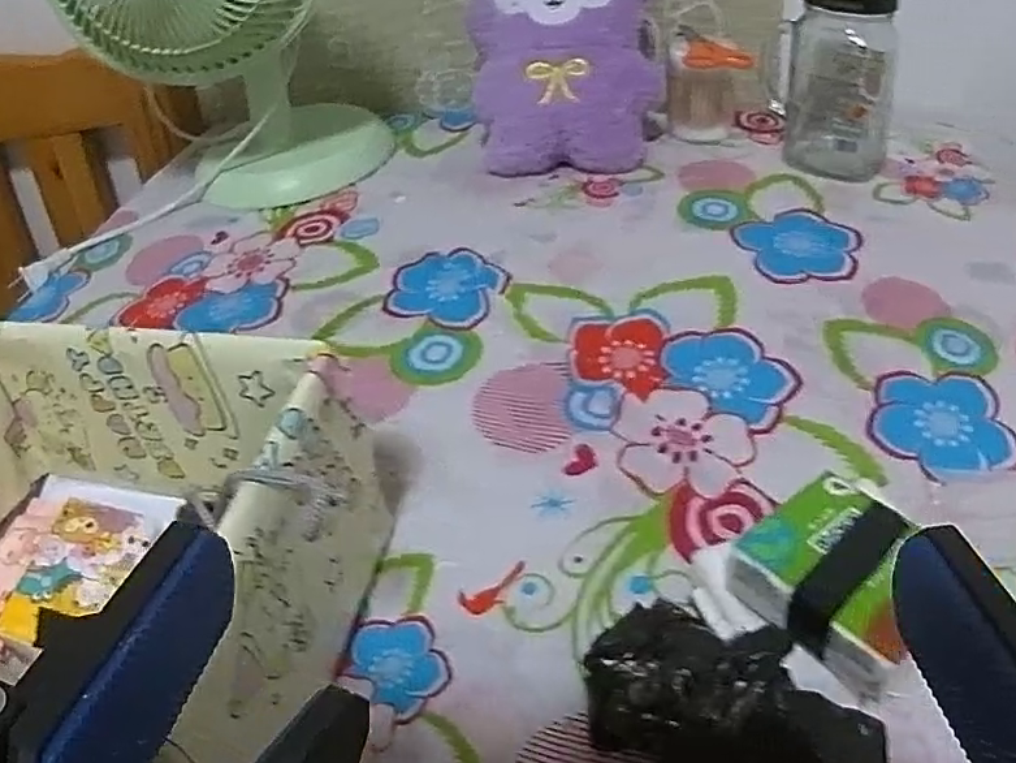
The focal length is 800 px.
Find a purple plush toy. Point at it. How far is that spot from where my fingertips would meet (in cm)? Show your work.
Where the fingertips would meet: pixel (567, 525), depth ≈ 12.9 cm
Purple plush toy: pixel (563, 90), depth ≈ 55.8 cm
Forward = object depth − fingertip depth = 55.8 − 12.9 = 42.9 cm
Right of the fingertips ≈ 0.1 cm
Down from the fingertips ≈ -18.8 cm
Total distance = √(forward² + right² + down²) = √(42.9² + 0.1² + (-18.8)²) = 46.8 cm
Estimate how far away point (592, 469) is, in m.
0.344
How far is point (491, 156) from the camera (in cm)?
58.7
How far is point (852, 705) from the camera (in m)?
0.223
